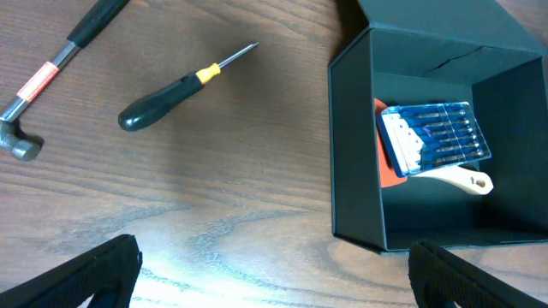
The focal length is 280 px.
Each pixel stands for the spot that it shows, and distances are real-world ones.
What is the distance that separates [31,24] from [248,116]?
20.1 centimetres

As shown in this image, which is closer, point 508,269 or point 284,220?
point 284,220

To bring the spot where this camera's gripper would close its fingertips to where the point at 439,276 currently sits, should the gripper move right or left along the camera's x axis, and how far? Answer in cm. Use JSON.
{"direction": "right", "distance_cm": 4.8}

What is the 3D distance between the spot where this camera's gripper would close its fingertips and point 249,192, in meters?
0.173

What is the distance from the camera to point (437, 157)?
285 mm

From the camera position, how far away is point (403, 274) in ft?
0.974

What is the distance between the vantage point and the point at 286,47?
294 mm

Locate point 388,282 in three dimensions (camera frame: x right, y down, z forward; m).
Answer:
(0.118, 0.135, 0.291)

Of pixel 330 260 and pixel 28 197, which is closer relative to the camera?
pixel 28 197

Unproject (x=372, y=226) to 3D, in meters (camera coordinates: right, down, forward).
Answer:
(0.076, 0.056, 0.219)

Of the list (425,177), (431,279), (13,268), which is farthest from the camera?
(425,177)

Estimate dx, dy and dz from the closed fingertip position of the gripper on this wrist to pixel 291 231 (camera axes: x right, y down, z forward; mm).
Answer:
(16, 41, 177)

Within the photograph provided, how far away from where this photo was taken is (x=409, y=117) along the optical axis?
11.33 inches

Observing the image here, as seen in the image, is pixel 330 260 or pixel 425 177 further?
pixel 425 177

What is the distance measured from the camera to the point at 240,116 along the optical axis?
273mm

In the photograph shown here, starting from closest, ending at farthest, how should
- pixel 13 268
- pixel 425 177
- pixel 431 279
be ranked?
pixel 431 279, pixel 13 268, pixel 425 177

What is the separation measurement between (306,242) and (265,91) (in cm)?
15.6

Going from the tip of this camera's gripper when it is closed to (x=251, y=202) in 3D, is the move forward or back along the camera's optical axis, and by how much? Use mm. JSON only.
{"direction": "forward", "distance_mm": 170}

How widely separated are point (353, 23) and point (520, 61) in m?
0.175

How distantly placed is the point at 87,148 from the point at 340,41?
0.898ft

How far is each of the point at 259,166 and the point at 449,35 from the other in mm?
208

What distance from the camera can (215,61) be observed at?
0.273 m

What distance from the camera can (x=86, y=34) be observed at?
9.39 inches

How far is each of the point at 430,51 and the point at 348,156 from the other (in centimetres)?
13.2

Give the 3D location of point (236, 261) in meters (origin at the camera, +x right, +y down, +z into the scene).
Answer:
(-0.036, 0.098, 0.256)

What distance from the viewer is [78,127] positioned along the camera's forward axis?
0.236 metres

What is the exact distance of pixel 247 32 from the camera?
0.285 meters
